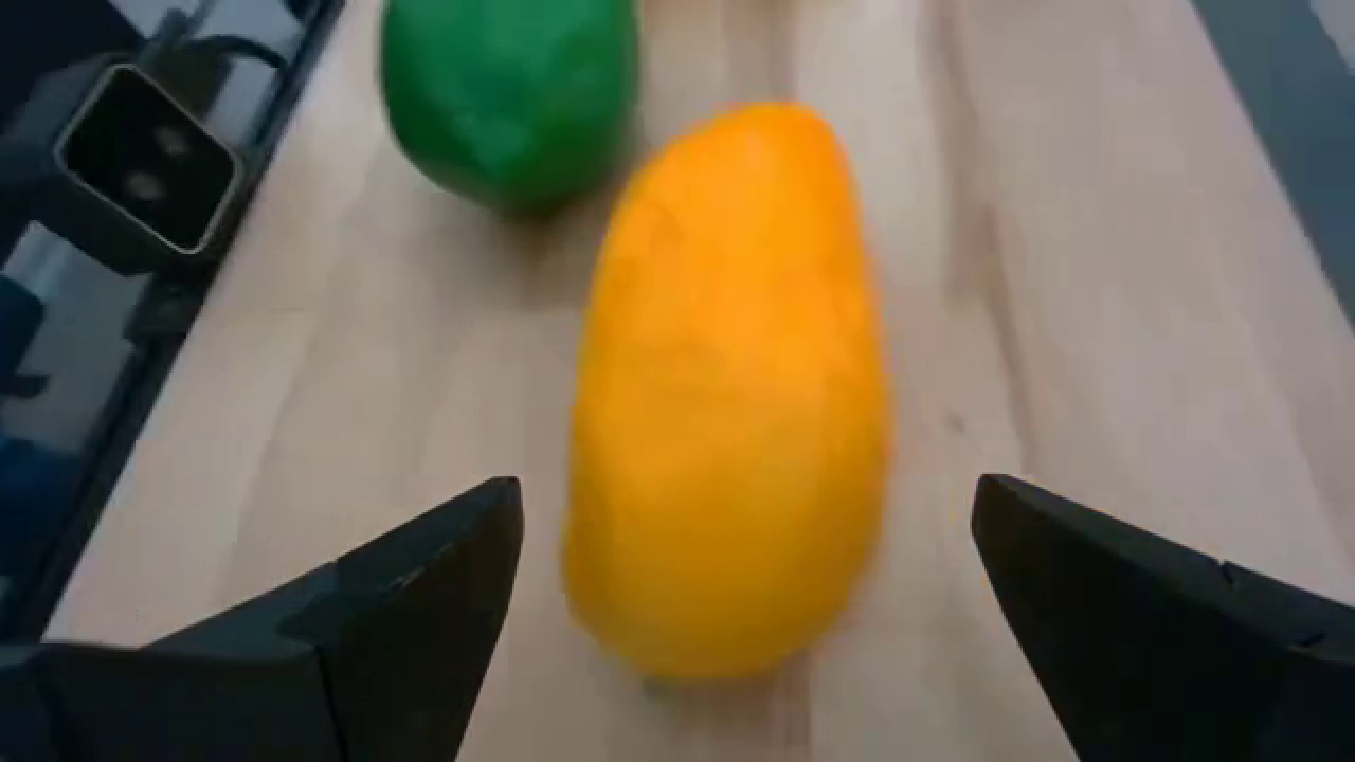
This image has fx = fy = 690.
Grasp planning: width of the mango (cm)?
5.2

What depth would a depth sensor at the camera report for the mango (cm)?
10.2

longest dimension the mango
I need it in cm.
10.4

